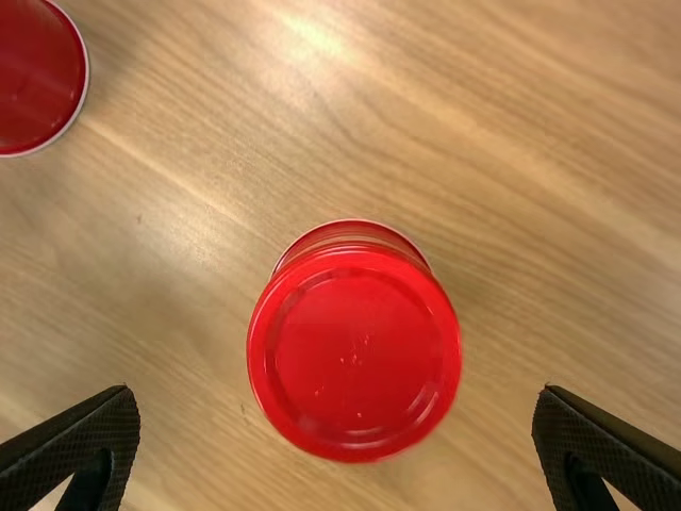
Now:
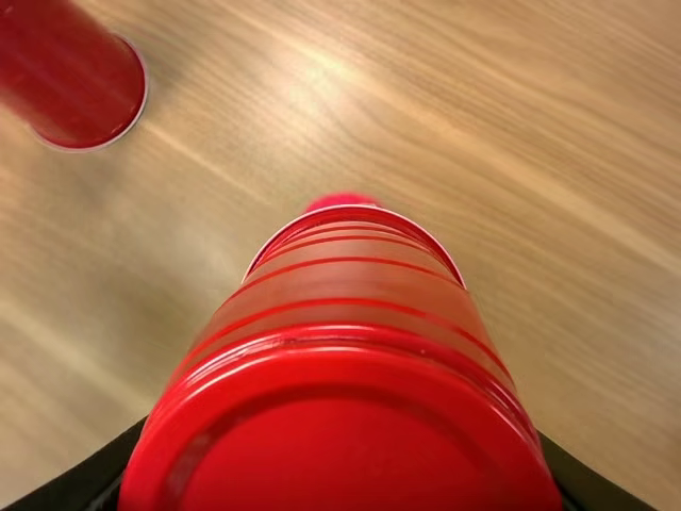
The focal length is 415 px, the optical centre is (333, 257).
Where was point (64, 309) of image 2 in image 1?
[0, 353]
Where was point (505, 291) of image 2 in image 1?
[539, 336]
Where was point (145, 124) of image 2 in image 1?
[87, 120]
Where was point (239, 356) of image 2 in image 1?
moved
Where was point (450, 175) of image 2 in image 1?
[475, 189]
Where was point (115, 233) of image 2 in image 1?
[57, 261]
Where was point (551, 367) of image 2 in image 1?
hidden
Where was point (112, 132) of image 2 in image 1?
[47, 132]
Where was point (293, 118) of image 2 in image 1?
[275, 114]
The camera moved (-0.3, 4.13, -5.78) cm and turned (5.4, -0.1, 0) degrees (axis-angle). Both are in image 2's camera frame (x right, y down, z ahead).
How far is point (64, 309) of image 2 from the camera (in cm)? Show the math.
Same point in image 1: (0, 353)
Lens distortion: small
Corrected for the turn = (0, 353) rotated by (-5.4, 0.1, 0) degrees = (-8, 395)
Shift in y = 395 - 309 = 86 px
Pixels from centre = 395 - 257 = 138 px
Depth = (focal length * move down - pixels from centre * move ahead) / shift = (415 * 4.13 - 138 * (-5.78)) / 86 = (1713.95 - (-797.64)) / 86 = 2511.59 / 86 = 29.2 cm
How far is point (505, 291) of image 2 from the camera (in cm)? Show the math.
Same point in image 1: (539, 336)
Lens distortion: small
Corrected for the turn = (539, 336) rotated by (-5.4, 0.1, 0) degrees = (545, 377)
Shift in y = 377 - 291 = 86 px
Pixels from centre = 377 - 257 = 120 px
Depth = (focal length * move down - pixels from centre * move ahead) / shift = (415 * 4.13 - 120 * (-5.78)) / 86 = (1713.95 - (-693.6)) / 86 = 2407.55 / 86 = 28.0 cm
